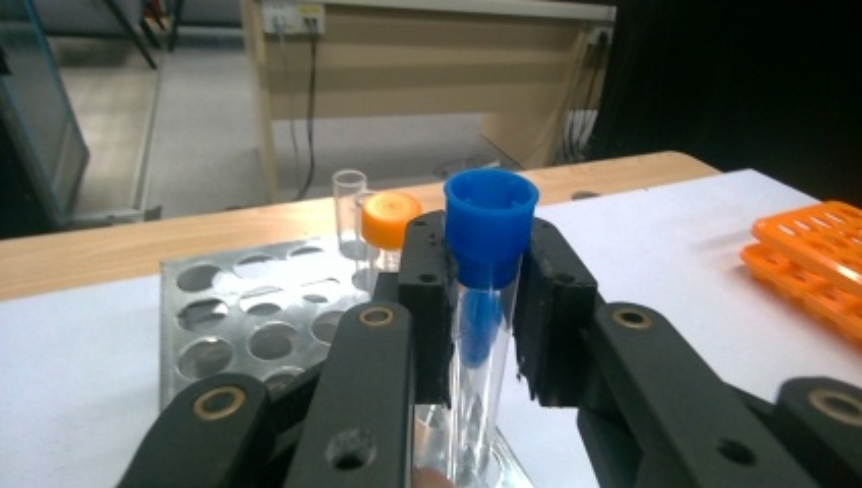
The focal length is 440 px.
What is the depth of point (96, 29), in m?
2.55
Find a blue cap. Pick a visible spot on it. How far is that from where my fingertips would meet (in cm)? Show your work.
Where the fingertips would meet: at (470, 251), depth ≈ 11.2 cm
Blue cap: at (495, 216), depth ≈ 8.6 cm
Forward = object depth - fingertip depth = 8.6 - 11.2 = -2.6 cm
Right of the fingertips ≈ 0.3 cm
Down from the fingertips ≈ -0.7 cm
Distance = √(forward² + right² + down²) = √((-2.6)² + 0.3² + (-0.7)²) = 2.7 cm
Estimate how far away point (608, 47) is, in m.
1.69
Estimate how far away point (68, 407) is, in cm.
21.5
